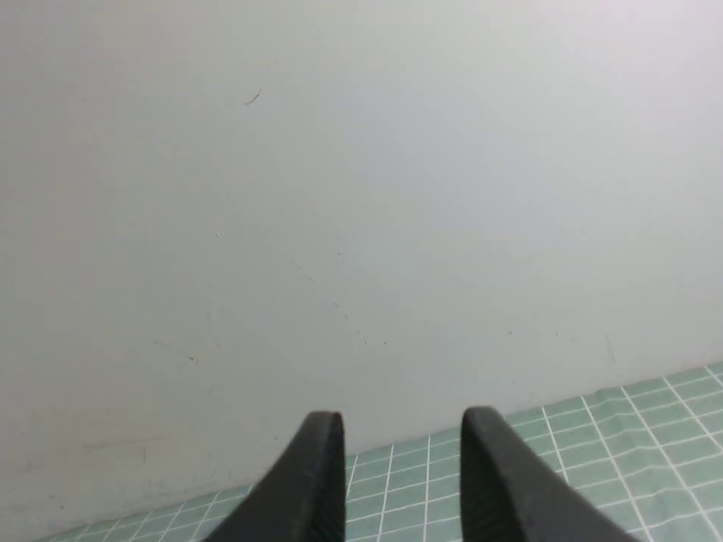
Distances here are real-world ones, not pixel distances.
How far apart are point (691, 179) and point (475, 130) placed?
0.791 feet

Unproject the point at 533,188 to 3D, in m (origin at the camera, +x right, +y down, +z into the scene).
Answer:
(0.193, -0.092, 0.765)

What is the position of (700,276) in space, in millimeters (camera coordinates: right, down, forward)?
(386, 7, 775)

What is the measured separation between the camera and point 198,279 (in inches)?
32.78

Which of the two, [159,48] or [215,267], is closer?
[159,48]

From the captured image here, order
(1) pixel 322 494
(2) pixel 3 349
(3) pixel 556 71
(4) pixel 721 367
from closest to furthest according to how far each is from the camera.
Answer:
(1) pixel 322 494, (3) pixel 556 71, (4) pixel 721 367, (2) pixel 3 349

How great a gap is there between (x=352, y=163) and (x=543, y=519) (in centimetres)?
71.4

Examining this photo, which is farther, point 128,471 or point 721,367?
point 128,471

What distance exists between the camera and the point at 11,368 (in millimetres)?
884

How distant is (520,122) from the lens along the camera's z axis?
74.6cm

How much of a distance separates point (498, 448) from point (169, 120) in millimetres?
748

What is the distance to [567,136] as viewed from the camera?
746 mm

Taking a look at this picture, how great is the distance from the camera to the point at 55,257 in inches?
32.96

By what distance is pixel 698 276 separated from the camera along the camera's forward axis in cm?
77.5

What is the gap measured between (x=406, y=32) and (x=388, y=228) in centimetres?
21.4

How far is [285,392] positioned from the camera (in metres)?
0.869

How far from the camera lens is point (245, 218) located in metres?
0.806

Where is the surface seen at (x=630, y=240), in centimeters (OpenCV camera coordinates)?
(30.5, -3.4, 77.1)

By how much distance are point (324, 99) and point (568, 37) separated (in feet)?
0.869

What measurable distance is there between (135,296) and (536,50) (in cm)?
54.6

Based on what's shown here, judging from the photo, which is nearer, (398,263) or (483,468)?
(483,468)

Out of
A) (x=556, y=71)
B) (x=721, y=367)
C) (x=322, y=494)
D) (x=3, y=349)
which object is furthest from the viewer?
(x=3, y=349)

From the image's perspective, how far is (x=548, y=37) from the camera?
719mm
